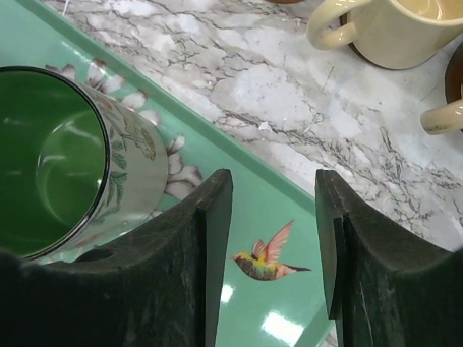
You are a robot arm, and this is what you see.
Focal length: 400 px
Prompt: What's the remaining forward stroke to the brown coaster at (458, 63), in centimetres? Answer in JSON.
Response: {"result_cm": 16}

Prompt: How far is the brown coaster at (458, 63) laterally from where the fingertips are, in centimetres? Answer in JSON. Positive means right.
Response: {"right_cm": 14}

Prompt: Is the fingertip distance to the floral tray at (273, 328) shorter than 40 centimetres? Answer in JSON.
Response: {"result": true}

